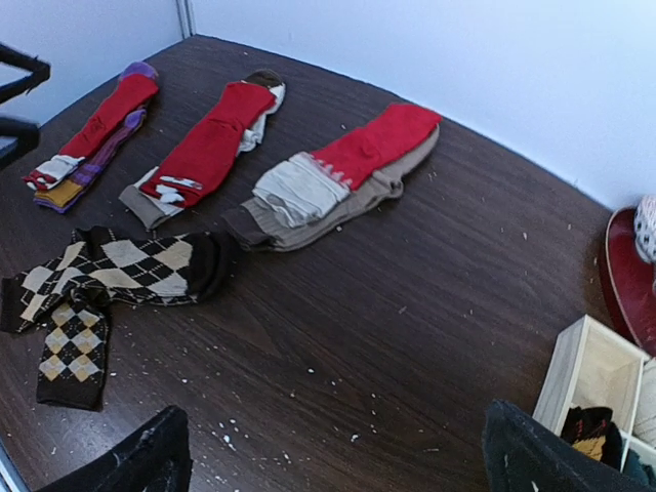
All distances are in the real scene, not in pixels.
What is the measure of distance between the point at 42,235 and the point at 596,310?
68.0cm

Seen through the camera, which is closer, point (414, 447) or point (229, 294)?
point (414, 447)

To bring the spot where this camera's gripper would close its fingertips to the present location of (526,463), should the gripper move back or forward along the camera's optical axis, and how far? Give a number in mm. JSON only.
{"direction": "back", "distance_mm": 24}

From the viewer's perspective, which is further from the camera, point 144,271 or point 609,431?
point 144,271

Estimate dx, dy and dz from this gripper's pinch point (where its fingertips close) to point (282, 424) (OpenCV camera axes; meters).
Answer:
(-0.042, 0.090, 0.158)

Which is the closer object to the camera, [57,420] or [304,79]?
[57,420]

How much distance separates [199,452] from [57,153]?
49.2 centimetres

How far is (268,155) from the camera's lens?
42.5 centimetres

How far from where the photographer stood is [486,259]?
1.159 feet

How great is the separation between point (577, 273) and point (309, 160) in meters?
0.350

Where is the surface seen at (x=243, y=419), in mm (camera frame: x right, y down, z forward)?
(-72, 142, 249)

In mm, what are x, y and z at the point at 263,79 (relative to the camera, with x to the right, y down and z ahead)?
(-108, -256, 495)

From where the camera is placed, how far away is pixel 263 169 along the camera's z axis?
41.0cm

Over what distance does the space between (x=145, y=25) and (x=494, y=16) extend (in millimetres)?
691

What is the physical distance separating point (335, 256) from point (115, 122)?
392 millimetres

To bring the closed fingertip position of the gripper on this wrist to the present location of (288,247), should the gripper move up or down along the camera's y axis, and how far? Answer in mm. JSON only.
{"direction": "up", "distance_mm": 51}

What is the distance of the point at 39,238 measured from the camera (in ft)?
1.085

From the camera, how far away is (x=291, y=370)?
0.277 m

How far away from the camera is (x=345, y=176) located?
38.2 centimetres

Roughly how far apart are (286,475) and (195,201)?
285 millimetres

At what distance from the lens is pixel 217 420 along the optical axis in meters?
0.247

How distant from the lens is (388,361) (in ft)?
0.938

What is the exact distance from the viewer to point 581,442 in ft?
0.613

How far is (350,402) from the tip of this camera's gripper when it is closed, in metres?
0.188

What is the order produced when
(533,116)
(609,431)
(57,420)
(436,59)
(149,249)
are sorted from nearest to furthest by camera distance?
(609,431) < (57,420) < (149,249) < (533,116) < (436,59)

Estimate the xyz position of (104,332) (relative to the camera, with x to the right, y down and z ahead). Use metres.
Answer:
(-0.218, 0.085, 0.275)

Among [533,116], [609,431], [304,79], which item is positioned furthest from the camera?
[304,79]
